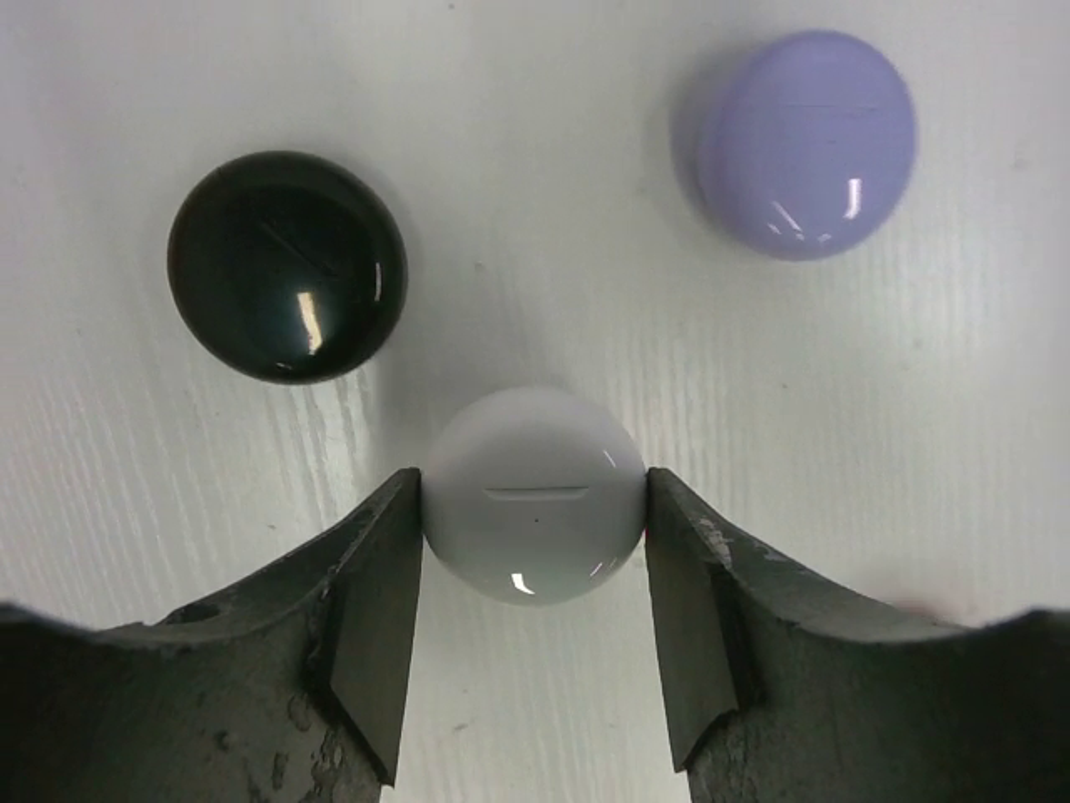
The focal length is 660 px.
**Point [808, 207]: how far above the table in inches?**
0.7 inches

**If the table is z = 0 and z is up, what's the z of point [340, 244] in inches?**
0.7 inches

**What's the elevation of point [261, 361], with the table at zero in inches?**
0.6 inches

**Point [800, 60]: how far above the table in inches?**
0.7 inches

